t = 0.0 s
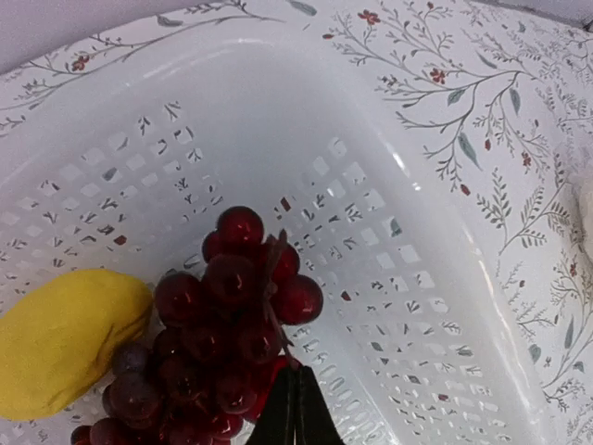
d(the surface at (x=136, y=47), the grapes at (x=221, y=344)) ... 22 centimetres
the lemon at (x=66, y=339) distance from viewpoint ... 9 centimetres
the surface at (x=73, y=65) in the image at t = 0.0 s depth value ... 19 centimetres
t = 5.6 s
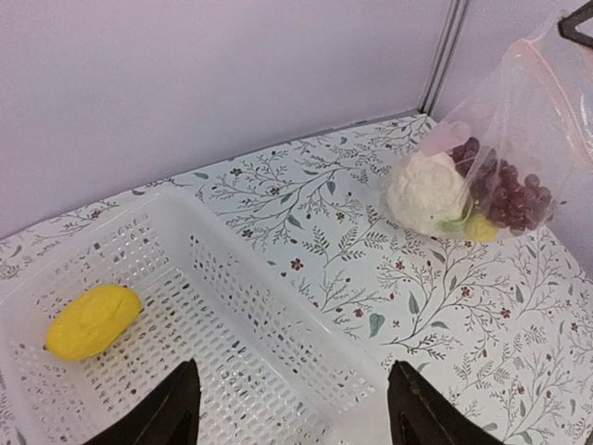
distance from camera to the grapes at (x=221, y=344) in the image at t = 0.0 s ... 11 centimetres
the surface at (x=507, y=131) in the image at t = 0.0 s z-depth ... 22 centimetres
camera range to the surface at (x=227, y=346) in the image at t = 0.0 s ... 11 centimetres
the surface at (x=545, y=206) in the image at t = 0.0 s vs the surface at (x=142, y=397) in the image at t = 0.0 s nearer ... The surface at (x=142, y=397) in the image at t = 0.0 s
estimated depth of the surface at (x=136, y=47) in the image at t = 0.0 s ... 19 centimetres
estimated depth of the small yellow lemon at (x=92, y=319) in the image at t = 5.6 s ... 26 centimetres
